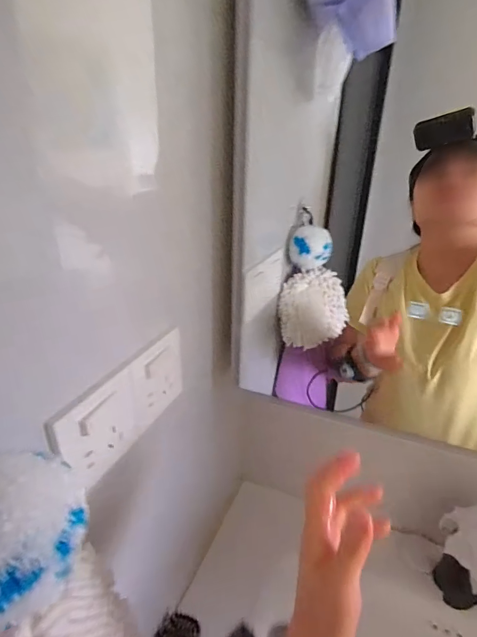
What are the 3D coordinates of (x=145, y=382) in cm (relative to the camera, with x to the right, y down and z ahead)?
(-8.7, 6.3, 38.6)

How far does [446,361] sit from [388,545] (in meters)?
0.341

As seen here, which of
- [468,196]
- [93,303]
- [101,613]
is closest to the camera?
[101,613]

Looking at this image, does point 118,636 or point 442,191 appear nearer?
point 118,636

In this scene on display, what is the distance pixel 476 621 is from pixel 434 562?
0.091 m

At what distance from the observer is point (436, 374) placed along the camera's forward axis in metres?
0.717

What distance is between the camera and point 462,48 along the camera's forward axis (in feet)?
4.325

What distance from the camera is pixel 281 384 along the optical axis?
860mm

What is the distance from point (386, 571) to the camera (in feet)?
2.069

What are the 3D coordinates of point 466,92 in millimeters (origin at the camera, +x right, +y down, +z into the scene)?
(829, -813, 1385)

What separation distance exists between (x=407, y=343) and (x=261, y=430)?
13.47 inches

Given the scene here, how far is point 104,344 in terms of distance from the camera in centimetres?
91.7

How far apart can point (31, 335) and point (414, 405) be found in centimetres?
72.9

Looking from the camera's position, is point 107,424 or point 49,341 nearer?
point 107,424

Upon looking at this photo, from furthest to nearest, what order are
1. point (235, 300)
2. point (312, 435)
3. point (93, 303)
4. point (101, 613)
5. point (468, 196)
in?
point (93, 303), point (312, 435), point (468, 196), point (235, 300), point (101, 613)

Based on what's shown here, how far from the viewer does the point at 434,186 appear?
706 mm

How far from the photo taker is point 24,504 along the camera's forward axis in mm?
200

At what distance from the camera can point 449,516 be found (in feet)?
1.873

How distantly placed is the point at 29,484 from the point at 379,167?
171.6cm

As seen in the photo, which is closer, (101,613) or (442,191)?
(101,613)

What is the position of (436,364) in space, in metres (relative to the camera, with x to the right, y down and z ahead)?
(0.377, 0.088, 0.716)

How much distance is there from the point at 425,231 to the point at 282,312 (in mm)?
334

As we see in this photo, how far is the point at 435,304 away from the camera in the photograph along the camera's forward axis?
0.733 metres
